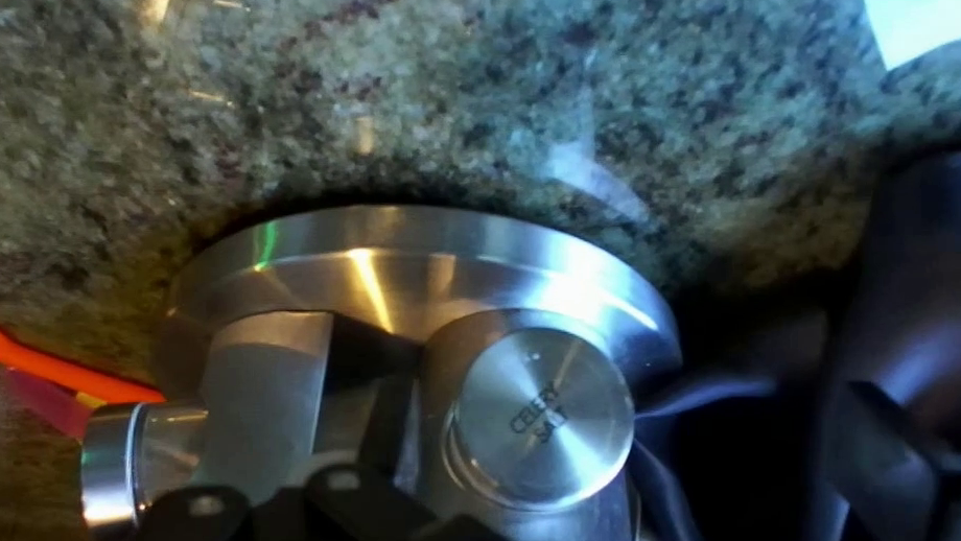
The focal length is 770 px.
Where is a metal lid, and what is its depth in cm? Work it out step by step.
Location: (541, 417)
Opposite edges: (517, 506), (571, 334)
Size in pixels = √((571 − 517)² + (506 − 334)²) = 180 px
Physical size ≈ 4.6 cm
Distance = focal length × physical size ÷ size in pixels = 770 × 4.6 ÷ 180 = 19.7 cm
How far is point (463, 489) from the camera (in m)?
0.208
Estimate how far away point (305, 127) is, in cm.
20.6
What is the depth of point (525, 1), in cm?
17.2
